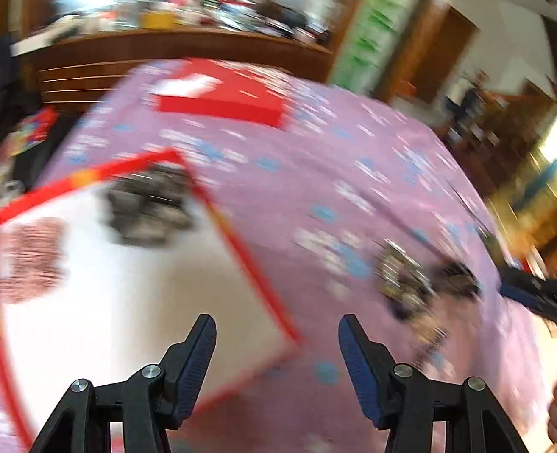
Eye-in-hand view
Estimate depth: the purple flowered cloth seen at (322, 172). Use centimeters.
About 38.5 cm
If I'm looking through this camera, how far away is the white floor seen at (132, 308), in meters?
About 0.191 m
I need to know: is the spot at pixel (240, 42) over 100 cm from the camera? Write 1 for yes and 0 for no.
0
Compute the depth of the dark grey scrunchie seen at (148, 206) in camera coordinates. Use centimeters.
About 22.6 cm
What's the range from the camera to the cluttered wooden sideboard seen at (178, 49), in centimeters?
About 62.1 cm
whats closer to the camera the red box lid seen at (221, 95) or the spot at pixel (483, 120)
The red box lid seen at (221, 95)
